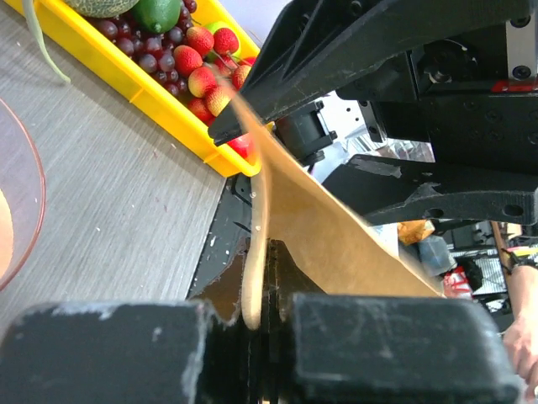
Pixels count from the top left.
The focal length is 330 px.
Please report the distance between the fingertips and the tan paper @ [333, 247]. approx 35 mm
